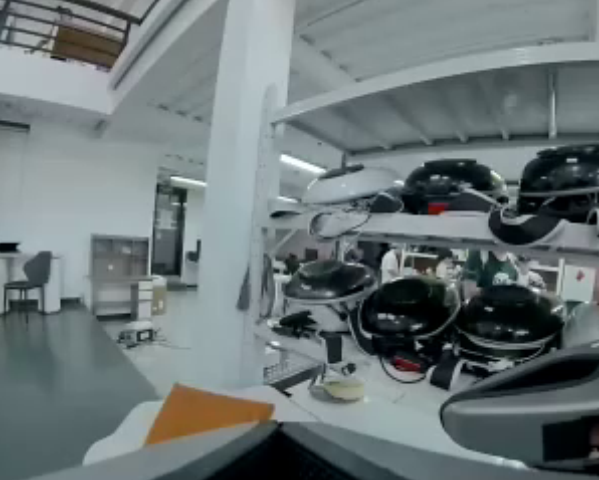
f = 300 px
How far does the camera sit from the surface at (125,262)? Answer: 13.4 feet or so.
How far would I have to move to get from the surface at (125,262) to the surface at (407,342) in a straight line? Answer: I get 14.3 feet.
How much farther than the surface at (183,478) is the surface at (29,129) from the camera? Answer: The surface at (29,129) is farther by 8.9 feet.
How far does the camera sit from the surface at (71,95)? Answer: Somewhere near 8.2 feet.
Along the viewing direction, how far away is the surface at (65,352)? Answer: Somewhere near 6.9 feet.
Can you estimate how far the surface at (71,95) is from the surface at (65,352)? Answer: Around 8.4 feet, point to point.
